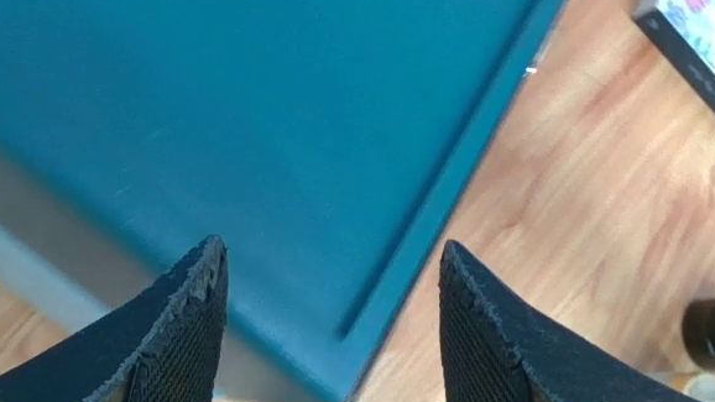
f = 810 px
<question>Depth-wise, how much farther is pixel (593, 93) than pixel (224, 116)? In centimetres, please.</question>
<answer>around 31.2 cm</answer>
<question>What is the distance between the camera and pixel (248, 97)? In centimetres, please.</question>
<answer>around 20.6 cm</answer>
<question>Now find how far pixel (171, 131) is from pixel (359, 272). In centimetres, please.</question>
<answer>around 6.1 cm</answer>
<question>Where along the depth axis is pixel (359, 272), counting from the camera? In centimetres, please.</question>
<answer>around 21.2 cm</answer>
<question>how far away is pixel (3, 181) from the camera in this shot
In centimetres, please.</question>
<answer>around 19.1 cm</answer>
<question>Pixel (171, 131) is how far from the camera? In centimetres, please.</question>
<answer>around 19.4 cm</answer>
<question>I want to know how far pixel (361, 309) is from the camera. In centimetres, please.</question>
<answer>around 21.0 cm</answer>
